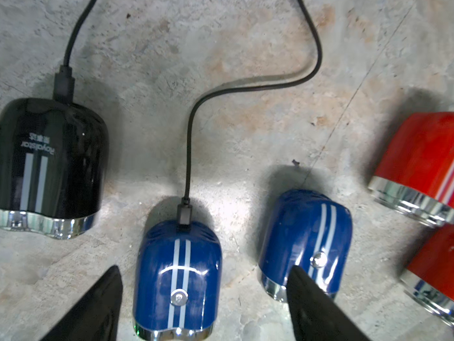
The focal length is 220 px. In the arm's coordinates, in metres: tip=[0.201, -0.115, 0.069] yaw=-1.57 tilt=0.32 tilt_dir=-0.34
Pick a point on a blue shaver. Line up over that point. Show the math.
Blue shaver: at (178, 264)
Going straight down, the gripper lands at: (194, 209)
Offset right in the image ≈ -0.012 m
Offset up in the image ≈ -0.019 m
Image right, in the arm's axes = (cos(yaw), sin(yaw)) = (cos(-1.57), sin(-1.57)) = (0.001, -1.000)
Image up, in the arm's axes = (-sin(yaw), cos(yaw)) = (1.000, 0.001)
Move = offset right × image right + offset up × image up = -0.012 × (0.001, -1.000) + (-0.019) × (1.000, 0.001) = (-0.019, 0.012) m
Goal = tip + move = (0.201, -0.115) + (-0.019, 0.012) = (0.182, -0.103) m
Distance to move = √((-0.019)² + 0.012²) = 0.022 m
Lined up to begin with (within 0.02 m)? 0.022 ≥ 0.02, so no
